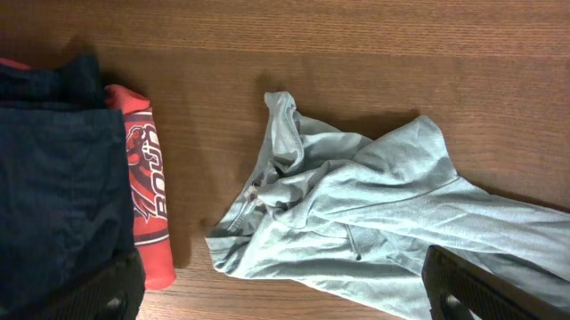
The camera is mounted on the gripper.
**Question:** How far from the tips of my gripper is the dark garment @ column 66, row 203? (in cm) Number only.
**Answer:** 23.6

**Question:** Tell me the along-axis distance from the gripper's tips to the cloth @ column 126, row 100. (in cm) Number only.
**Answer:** 19.3

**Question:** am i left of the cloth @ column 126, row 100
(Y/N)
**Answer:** N.

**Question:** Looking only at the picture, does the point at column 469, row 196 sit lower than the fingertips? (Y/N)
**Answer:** N.

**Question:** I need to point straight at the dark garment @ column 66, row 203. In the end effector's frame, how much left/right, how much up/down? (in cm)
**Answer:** 18.5 left; 6.7 down

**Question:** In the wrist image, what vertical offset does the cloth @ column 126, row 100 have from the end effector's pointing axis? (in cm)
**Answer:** 0.5 up

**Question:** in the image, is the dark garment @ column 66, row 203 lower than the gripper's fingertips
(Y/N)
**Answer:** N.

